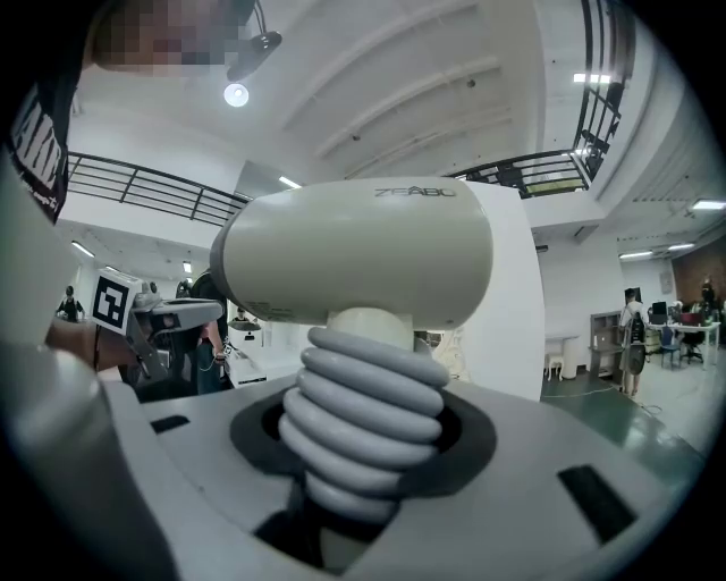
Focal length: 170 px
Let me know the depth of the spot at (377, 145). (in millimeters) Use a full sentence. The z-distance from the camera to the spot at (377, 145) is 4382 mm.
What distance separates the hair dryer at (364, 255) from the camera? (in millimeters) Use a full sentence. Relative to the camera, the hair dryer at (364, 255) sits at a depth of 75 mm.
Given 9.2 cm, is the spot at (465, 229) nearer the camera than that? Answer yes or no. yes
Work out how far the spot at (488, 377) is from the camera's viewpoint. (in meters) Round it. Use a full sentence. Seen from the camera, the spot at (488, 377) lies at a depth of 0.81 m.
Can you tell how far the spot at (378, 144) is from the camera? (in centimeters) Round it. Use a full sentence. The distance from the camera to the spot at (378, 144) is 435 cm.
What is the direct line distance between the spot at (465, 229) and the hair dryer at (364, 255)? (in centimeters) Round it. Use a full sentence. Between the spot at (465, 229) and the hair dryer at (364, 255), the distance is 5 cm.
